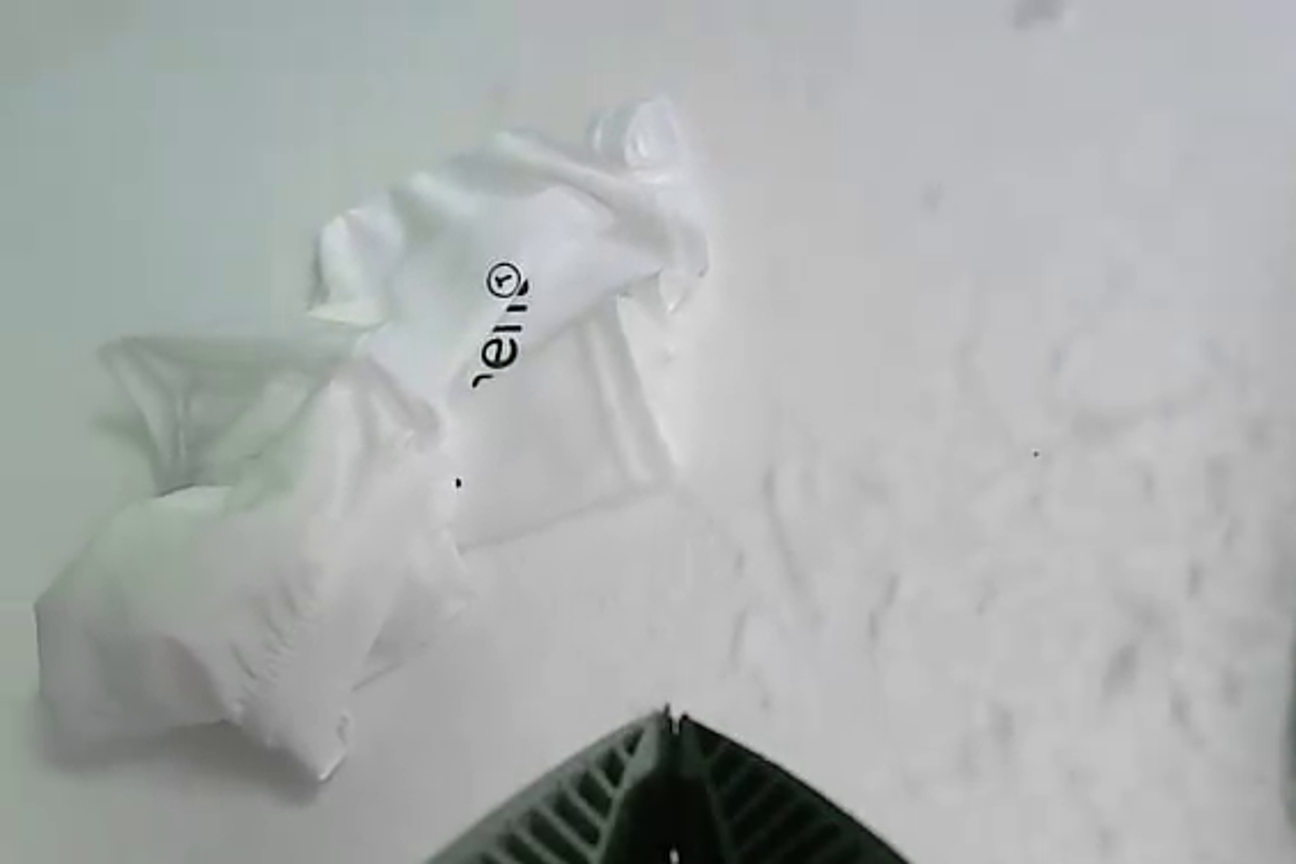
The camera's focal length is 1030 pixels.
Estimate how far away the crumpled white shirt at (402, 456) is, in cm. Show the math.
Actual size: about 22.8 cm
Edge pixels: (39, 662), (696, 291)
Size in the image = sqrt((696 - 39)^2 + (662 - 291)^2) = 755 px
Depth = focal length * actual size / size in the image = 1030 * 22.8 / 755 = 31.1 cm
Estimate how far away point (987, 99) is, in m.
0.355
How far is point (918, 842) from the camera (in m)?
0.289
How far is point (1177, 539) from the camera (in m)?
0.302
